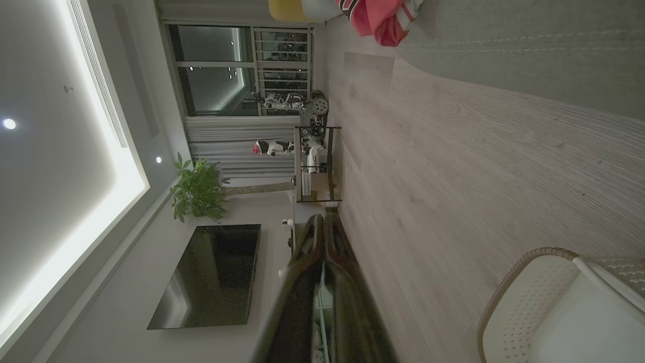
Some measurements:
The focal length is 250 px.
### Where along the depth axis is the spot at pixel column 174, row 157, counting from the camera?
Approx. 4.18 m.

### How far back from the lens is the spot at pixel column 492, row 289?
Approx. 0.65 m.

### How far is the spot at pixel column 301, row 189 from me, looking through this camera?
Approx. 2.53 m.

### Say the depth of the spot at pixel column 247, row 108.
Approx. 4.18 m.

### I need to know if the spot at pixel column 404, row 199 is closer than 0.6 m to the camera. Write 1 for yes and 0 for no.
0

